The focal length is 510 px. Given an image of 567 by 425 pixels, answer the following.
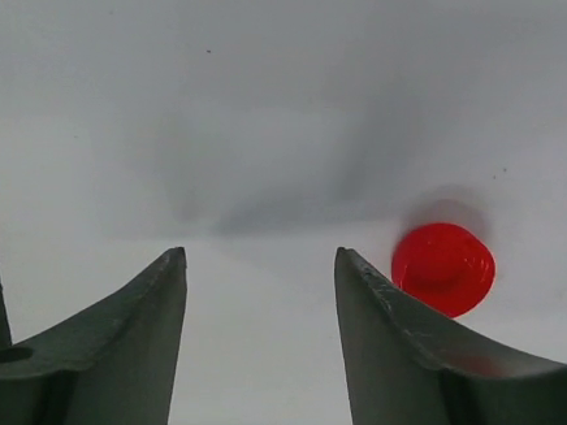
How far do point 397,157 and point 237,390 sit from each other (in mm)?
102

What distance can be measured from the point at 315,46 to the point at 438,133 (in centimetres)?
4.8

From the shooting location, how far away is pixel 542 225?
17.6 centimetres

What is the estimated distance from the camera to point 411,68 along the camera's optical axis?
0.150 m

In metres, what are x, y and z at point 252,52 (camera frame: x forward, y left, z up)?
(0.143, 0.009, 0.045)

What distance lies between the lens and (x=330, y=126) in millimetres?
154

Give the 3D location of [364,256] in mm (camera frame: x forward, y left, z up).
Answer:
(173, -27, -15)

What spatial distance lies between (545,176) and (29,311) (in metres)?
0.177

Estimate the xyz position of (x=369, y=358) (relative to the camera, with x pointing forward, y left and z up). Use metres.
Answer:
(0.103, -0.017, -0.029)

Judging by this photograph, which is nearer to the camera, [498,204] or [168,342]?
[168,342]

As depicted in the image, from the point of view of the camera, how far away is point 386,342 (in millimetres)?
91

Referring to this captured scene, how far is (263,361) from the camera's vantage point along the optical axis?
0.185m

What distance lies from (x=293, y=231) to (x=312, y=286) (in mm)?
22

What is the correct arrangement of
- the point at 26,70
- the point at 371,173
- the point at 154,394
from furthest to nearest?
1. the point at 371,173
2. the point at 26,70
3. the point at 154,394

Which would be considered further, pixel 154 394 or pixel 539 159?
pixel 539 159

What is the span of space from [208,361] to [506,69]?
0.138 m

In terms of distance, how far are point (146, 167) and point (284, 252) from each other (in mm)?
52

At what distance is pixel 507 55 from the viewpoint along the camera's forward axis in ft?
0.498

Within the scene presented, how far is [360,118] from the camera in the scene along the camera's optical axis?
0.506 feet

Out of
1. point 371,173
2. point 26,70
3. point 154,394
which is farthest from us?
point 371,173

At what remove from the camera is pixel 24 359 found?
0.243 ft

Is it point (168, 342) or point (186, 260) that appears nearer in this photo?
point (168, 342)

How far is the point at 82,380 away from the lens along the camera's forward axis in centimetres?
6.8
